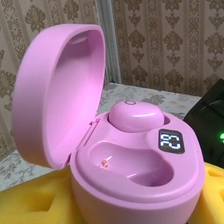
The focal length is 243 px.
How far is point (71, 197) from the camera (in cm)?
6.4
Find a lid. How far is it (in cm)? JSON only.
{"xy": [56, 95], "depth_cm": 7.6}
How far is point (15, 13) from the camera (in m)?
0.61
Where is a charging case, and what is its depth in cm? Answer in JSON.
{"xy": [136, 175], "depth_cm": 7.0}
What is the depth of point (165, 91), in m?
0.83
